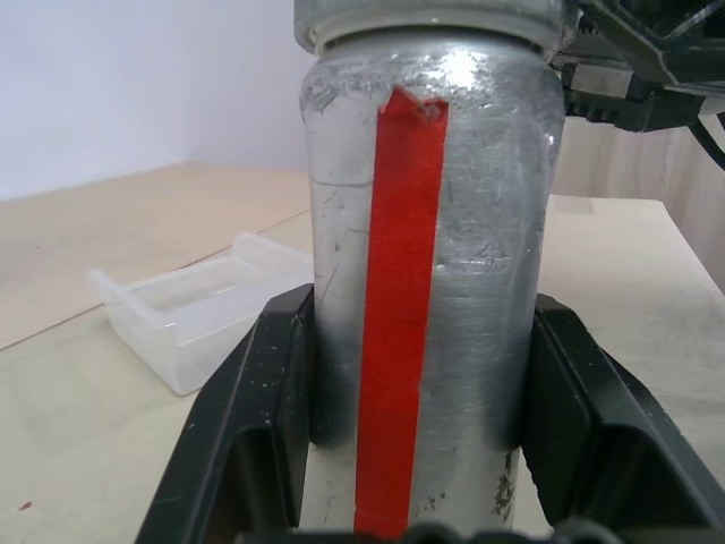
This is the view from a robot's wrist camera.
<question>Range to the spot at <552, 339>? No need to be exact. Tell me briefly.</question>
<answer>3 inches or so.</answer>
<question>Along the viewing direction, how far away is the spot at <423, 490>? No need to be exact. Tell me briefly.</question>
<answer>3 inches or so.</answer>
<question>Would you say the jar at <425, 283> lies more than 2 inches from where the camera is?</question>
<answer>yes</answer>
